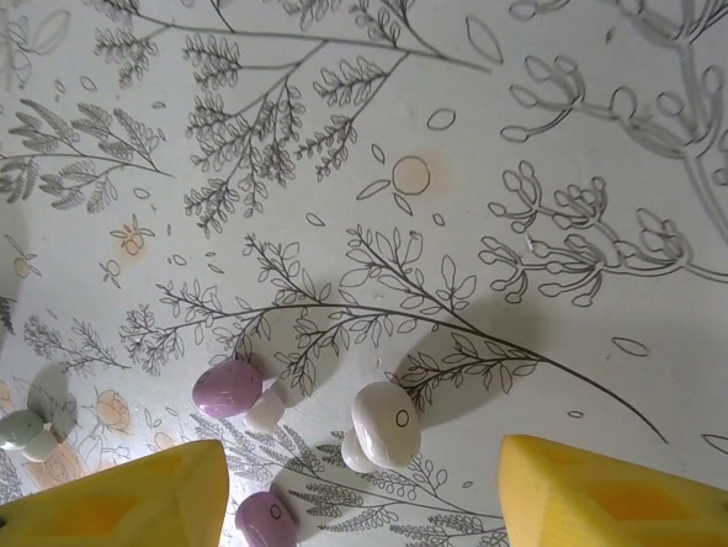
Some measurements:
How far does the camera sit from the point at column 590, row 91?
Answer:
3.6 inches
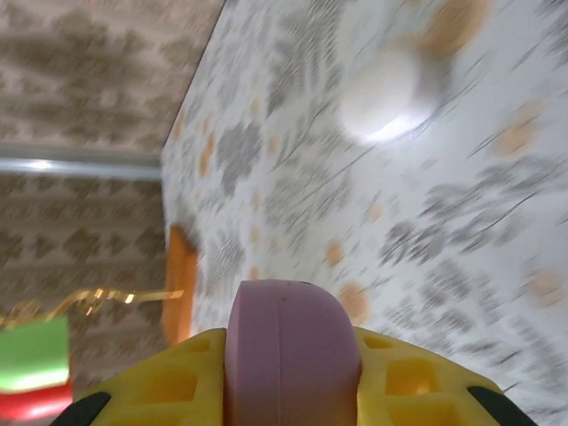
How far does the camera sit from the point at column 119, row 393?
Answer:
2.6 inches
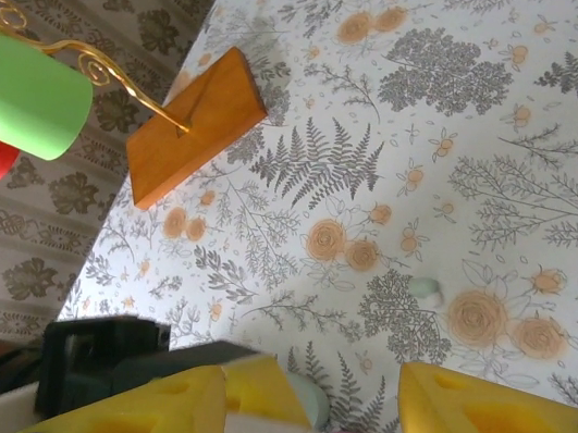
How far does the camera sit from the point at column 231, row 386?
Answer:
5.8 inches
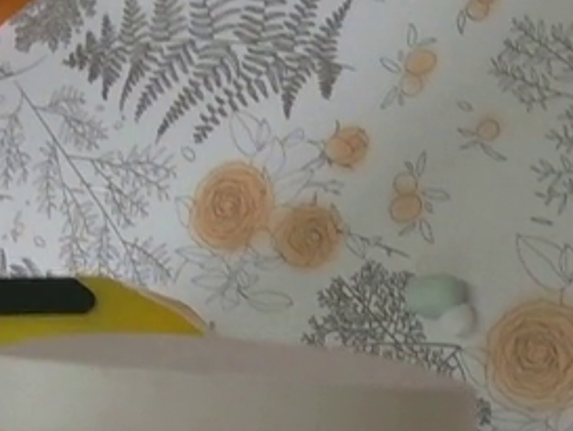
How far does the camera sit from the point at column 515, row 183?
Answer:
12.0 inches
